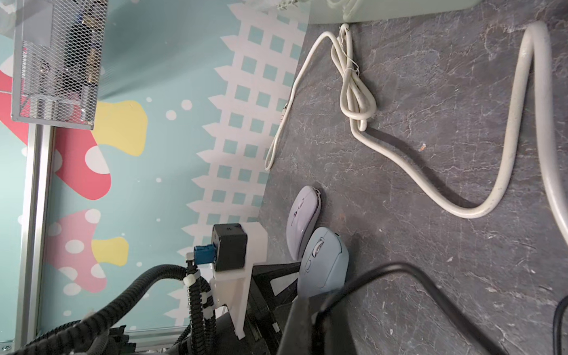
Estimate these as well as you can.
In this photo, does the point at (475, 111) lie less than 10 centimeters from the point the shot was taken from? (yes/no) no
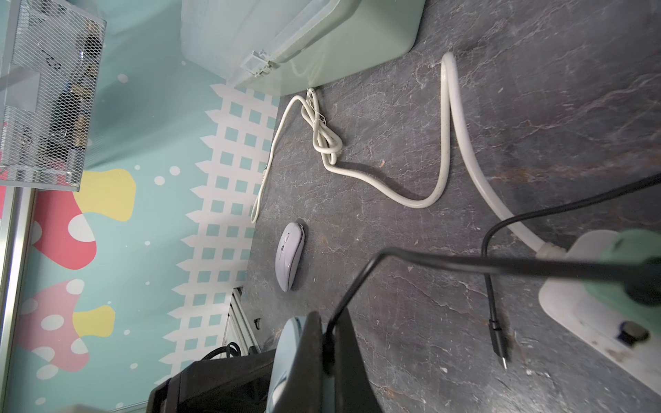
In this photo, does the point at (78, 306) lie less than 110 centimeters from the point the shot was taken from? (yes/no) yes
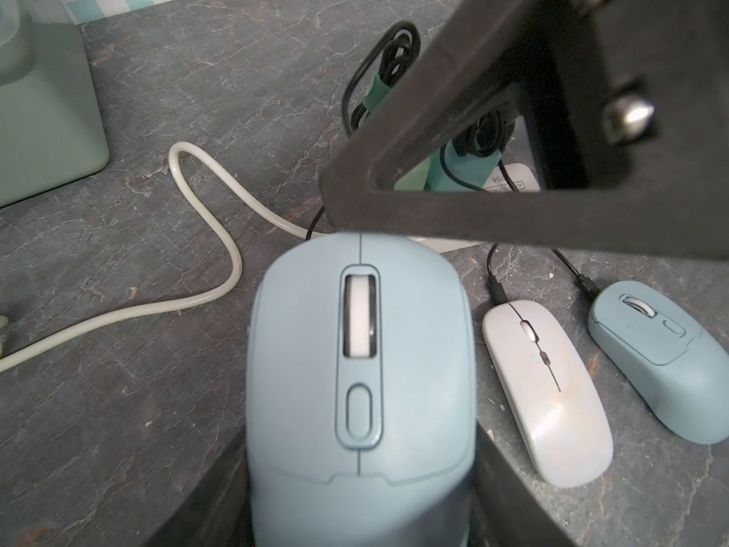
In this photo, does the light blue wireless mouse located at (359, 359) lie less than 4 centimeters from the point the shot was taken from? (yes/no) no
